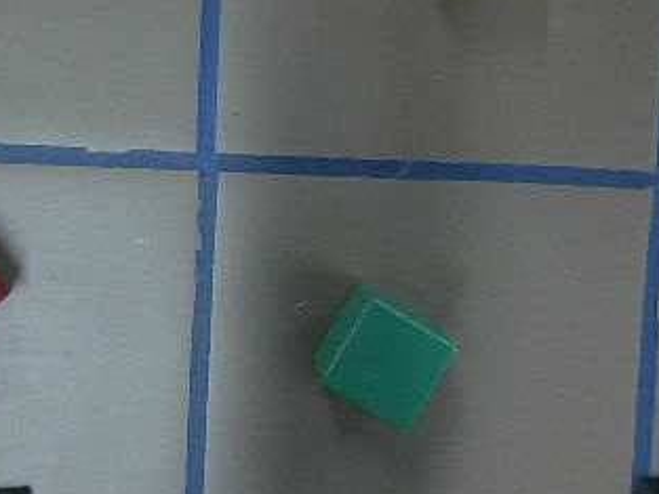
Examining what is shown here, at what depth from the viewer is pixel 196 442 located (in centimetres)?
52.8

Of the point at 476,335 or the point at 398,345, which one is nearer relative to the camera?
the point at 398,345

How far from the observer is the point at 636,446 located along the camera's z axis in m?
0.552

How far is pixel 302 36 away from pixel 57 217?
0.159m

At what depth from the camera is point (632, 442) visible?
0.551m

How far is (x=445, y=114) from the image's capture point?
51.4 centimetres

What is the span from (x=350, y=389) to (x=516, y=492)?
0.131 m

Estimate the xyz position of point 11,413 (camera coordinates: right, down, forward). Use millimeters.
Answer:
(-168, 88, 516)

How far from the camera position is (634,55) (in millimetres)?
520

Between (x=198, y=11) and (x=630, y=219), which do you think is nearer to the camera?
(x=198, y=11)

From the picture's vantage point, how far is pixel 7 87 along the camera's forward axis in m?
0.490

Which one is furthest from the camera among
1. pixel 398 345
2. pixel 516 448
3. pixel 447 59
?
pixel 516 448

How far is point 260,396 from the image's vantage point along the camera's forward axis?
527mm

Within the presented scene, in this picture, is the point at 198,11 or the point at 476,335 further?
the point at 476,335

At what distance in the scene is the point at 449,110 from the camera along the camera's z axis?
0.514 meters

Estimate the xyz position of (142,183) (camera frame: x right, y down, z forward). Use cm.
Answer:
(-9.8, -3.3, 50.4)

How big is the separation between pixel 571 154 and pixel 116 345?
0.260 meters

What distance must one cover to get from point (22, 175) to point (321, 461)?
219mm

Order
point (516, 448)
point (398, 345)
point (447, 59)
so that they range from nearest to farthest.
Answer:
1. point (398, 345)
2. point (447, 59)
3. point (516, 448)

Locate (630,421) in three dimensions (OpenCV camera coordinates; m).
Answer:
(0.160, 0.092, 0.549)

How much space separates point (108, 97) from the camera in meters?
0.496

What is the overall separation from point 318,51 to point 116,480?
0.252 meters

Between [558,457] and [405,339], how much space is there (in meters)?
0.131
